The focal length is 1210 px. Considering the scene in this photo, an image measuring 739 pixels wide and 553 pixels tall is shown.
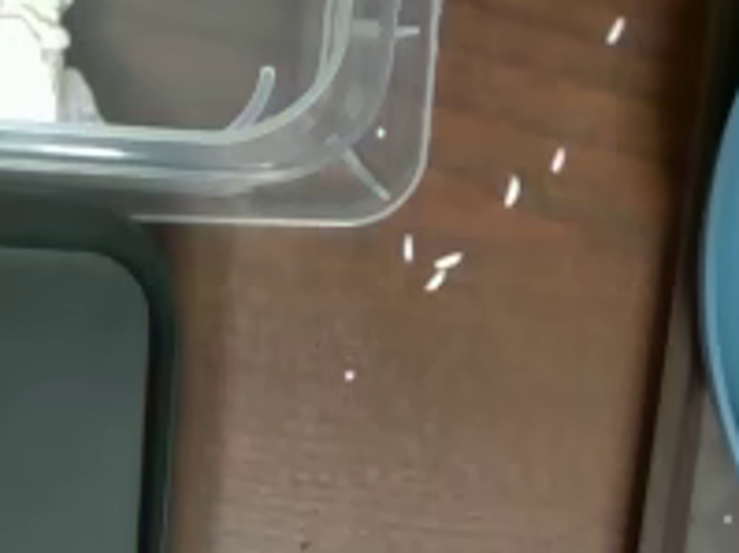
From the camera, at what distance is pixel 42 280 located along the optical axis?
265 millimetres

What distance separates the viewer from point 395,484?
0.27 metres

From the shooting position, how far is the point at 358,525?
10.67 inches

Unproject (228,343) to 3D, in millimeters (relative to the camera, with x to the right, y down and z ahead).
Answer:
(-31, 15, 271)

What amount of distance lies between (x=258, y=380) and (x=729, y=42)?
134 mm

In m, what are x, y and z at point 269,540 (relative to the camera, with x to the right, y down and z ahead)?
(-0.022, 0.058, 0.270)

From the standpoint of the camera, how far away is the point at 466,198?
0.28 meters

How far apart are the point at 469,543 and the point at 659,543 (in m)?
0.04

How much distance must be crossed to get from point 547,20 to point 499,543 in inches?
4.75

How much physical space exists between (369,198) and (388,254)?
0.01 metres

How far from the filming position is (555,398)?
0.28 metres

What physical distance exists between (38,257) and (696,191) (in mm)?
149

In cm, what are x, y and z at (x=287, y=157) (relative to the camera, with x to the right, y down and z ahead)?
(-1.1, -1.7, 17.2)

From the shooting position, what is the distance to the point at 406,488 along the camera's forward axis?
10.71 inches

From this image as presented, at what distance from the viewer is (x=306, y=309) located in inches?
10.72

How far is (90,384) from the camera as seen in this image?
265 mm

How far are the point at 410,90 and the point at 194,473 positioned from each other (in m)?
0.10

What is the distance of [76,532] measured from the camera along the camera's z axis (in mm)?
264
